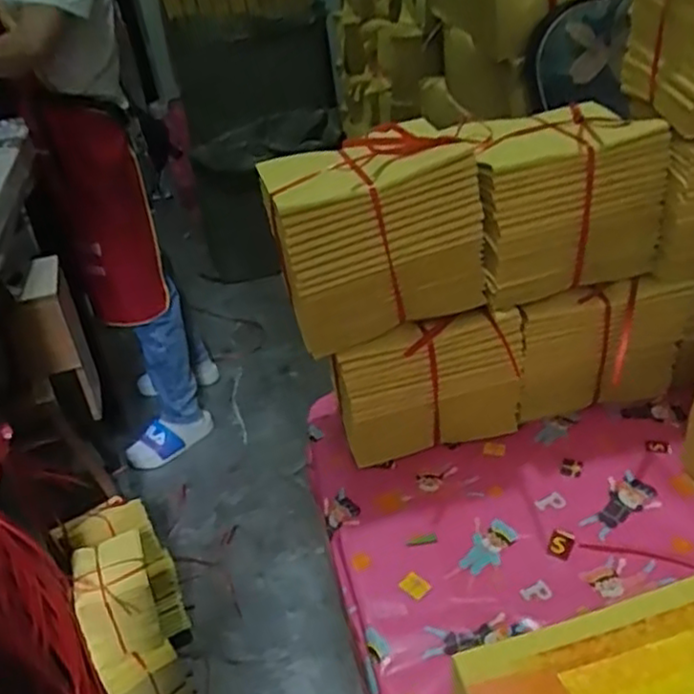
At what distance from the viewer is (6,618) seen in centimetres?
109.0

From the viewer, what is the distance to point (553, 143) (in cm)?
59.1

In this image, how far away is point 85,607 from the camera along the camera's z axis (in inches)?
44.29

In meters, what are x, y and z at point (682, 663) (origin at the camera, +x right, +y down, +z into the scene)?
(0.188, 0.178, 0.393)

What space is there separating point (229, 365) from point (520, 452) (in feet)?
4.96

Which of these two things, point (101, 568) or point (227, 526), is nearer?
point (101, 568)

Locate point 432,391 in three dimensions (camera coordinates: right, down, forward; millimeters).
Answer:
(76, 40, 623)

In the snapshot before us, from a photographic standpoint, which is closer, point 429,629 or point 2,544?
point 429,629

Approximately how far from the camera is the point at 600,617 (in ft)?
1.38

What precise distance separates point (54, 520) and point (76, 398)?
0.32 m

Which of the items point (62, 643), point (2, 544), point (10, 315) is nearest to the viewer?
point (2, 544)

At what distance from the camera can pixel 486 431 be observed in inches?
26.12

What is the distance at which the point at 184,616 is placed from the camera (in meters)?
1.37

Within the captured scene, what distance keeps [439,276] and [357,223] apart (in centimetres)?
8.7

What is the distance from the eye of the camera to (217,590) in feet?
4.71

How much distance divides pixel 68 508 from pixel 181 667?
0.36 metres

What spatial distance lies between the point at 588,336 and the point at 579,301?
0.144 feet

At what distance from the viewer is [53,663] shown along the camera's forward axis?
113.7 centimetres

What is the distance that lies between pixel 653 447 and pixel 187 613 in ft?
3.49

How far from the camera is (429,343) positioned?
59.0cm

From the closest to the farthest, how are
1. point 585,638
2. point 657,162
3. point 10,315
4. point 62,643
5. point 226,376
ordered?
point 585,638 → point 657,162 → point 62,643 → point 10,315 → point 226,376

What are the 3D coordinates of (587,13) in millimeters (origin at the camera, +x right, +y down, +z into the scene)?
(392, -543, 1139)

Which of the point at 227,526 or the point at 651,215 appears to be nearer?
the point at 651,215
